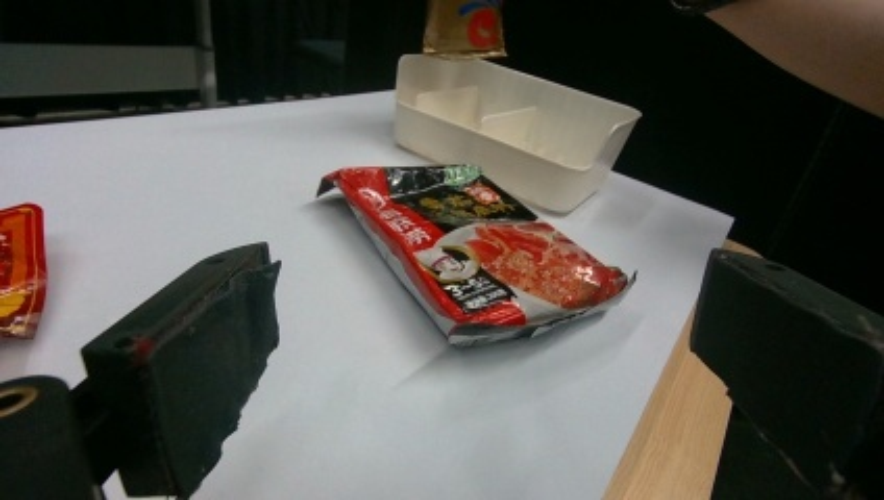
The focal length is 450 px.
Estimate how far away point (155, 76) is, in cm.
159.0
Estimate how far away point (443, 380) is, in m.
0.23
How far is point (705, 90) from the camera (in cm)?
68.5
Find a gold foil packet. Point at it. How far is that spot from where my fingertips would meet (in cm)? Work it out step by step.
Where the fingertips would meet: at (480, 280), depth ≈ 11.4 cm
Gold foil packet: at (465, 23), depth ≈ 44.8 cm
Forward = object depth - fingertip depth = 44.8 - 11.4 = 33.4 cm
Right of the fingertips ≈ 1.4 cm
Down from the fingertips ≈ -23.3 cm
Distance = √(forward² + right² + down²) = √(33.4² + 1.4² + (-23.3)²) = 40.7 cm
